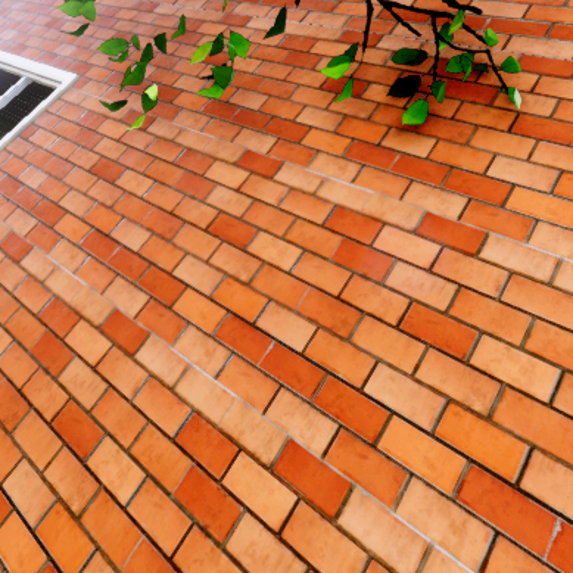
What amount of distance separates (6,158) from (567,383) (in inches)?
130

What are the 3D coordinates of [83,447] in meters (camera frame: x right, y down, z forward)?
(-0.76, 0.59, 1.90)

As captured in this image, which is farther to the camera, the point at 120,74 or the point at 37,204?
the point at 120,74

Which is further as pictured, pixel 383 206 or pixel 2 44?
pixel 2 44

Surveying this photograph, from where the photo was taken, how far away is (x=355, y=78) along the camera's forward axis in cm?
237

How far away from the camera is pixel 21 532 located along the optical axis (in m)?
1.82

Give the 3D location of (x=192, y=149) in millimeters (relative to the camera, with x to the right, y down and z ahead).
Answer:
(-516, -759, 2502)

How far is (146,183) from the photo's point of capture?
2484 mm

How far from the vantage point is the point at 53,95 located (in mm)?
3182

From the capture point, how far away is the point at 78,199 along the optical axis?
2.59m

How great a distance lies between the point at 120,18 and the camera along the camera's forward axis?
3.52 metres

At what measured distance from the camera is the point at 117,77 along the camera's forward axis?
3096mm

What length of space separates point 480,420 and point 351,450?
16.1 inches

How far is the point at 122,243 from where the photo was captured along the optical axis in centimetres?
233

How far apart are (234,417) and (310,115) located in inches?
58.9

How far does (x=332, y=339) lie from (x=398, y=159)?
870 mm

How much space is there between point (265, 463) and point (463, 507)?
0.61 m

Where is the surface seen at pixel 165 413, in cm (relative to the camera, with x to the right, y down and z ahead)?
(-45, 45, 185)

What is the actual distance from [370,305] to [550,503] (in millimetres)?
768

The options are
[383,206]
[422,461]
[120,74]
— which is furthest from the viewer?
[120,74]

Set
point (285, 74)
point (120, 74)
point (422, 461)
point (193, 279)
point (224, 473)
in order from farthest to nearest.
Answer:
point (120, 74) → point (285, 74) → point (193, 279) → point (224, 473) → point (422, 461)

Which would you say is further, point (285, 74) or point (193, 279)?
point (285, 74)

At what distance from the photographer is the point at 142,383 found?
194cm
